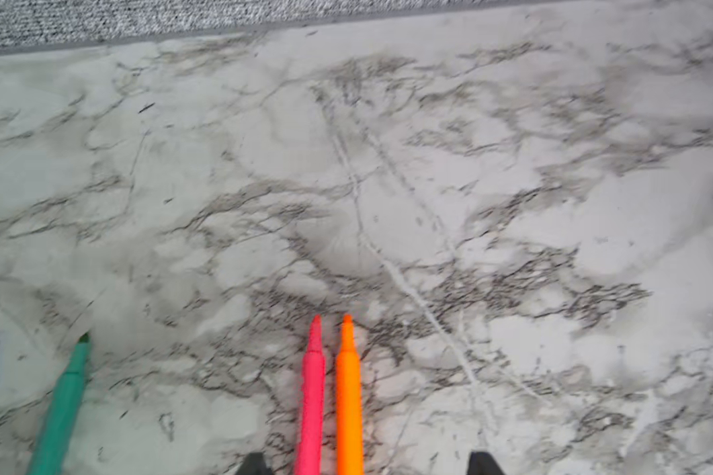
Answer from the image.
Query: fingertips to the orange pen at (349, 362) under 0.1 metres? True or false?
Result: false
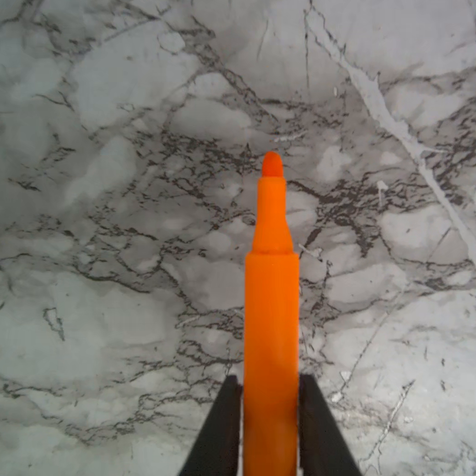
Query: fingertips to the orange pen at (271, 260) under 0.02 metres? True or false?
Result: false
